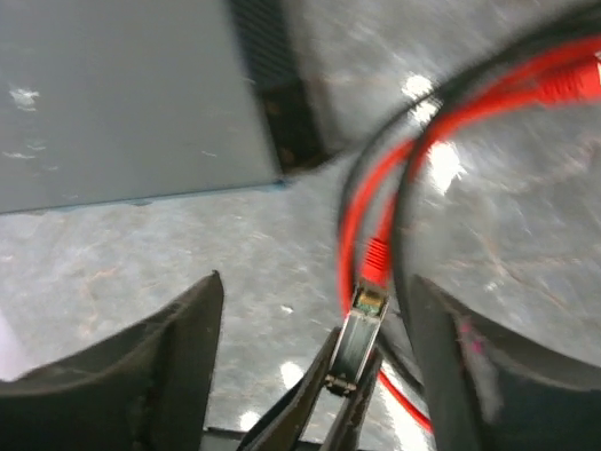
Operator: How far off is the spot at pixel 368,385 from whoever took this picture?
(A) 0.408 metres
(B) 0.092 metres
(C) 0.194 metres
(D) 0.044 metres
Robot: C
Operator: Give me the depth of the spot at pixel 358,55.
(A) 0.403 metres
(B) 0.761 metres
(C) 0.213 metres
Robot: C
Operator: Report the depth value at the spot at pixel 247,371.
(A) 0.201 metres
(B) 1.296 metres
(C) 0.696 metres
(D) 0.374 metres
Robot: D
Operator: Which of these two is further from the camera: the spot at pixel 396,191, the spot at pixel 126,338?
(A) the spot at pixel 396,191
(B) the spot at pixel 126,338
Robot: A
Operator: Check whether the distance from the camera to the spot at pixel 397,287 is below 0.6 metres.
(A) No
(B) Yes
Robot: B
Operator: Report the depth value at the spot at pixel 260,192.
(A) 0.285 metres
(B) 0.502 metres
Robot: A
Operator: What is the distance between the spot at pixel 396,191 and the spot at pixel 260,192, measured point to point?
(A) 0.097 metres
(B) 0.052 metres
(C) 0.028 metres
(D) 0.015 metres
Robot: A
